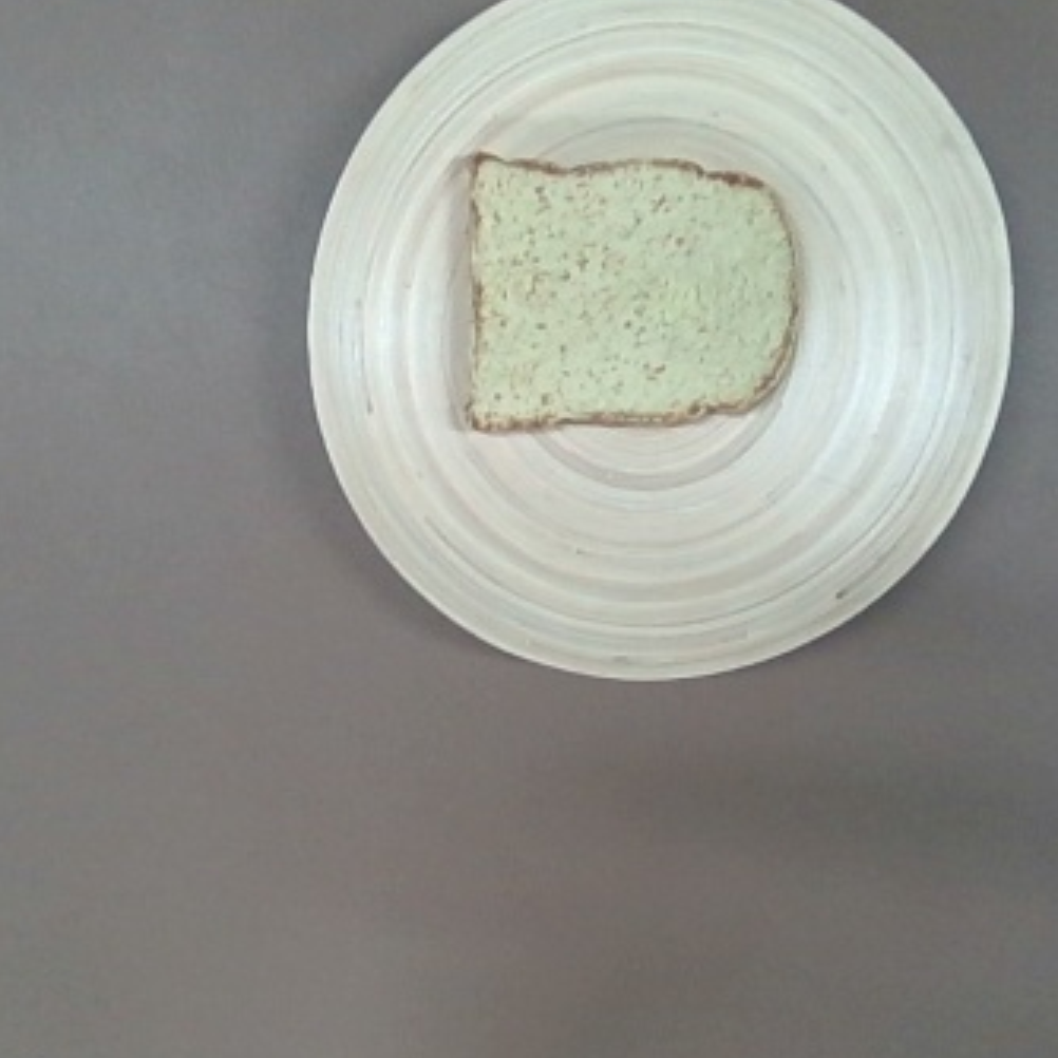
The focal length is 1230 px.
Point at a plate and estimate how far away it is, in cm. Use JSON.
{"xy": [663, 571], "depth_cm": 56.9}
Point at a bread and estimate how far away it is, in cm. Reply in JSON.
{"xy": [628, 296], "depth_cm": 53.5}
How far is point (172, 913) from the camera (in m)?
0.642
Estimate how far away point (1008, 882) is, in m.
0.616
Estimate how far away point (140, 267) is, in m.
0.572
